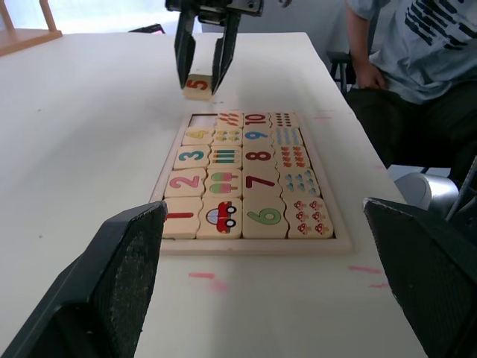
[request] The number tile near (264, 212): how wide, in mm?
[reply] ~26 mm.
